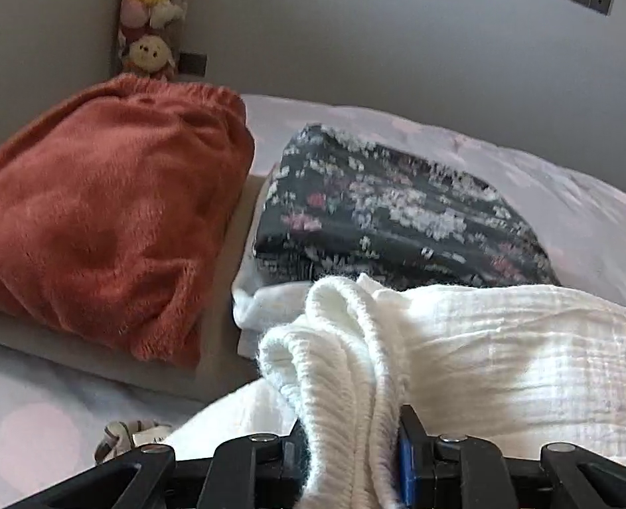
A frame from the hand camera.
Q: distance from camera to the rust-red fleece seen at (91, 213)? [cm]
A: 33.0 cm, roughly.
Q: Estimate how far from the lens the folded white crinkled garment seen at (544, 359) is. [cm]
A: Looks like 14.2 cm.
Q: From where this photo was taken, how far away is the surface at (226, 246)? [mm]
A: Roughly 394 mm from the viewpoint.
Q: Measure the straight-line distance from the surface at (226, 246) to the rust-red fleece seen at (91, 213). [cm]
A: The distance is about 11.2 cm.
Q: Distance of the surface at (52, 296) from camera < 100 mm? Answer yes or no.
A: No.
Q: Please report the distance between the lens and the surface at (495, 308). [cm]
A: Roughly 15.2 cm.
